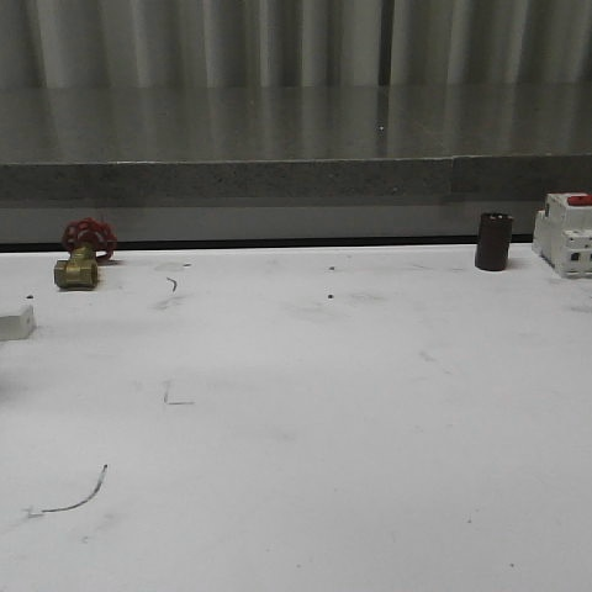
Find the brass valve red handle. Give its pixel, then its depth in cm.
(88, 241), 59.9 cm
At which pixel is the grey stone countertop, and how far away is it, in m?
(3, 144), 1.263 m
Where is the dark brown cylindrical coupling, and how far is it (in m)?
(492, 250), 0.579 m
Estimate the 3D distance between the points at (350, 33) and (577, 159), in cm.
71.3
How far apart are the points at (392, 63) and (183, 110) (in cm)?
45.0
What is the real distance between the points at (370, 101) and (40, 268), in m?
0.806
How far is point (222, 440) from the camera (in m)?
0.369
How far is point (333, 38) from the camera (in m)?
1.248
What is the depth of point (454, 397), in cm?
40.6
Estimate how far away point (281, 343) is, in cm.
47.6
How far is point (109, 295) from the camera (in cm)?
56.1
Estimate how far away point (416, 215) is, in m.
0.656
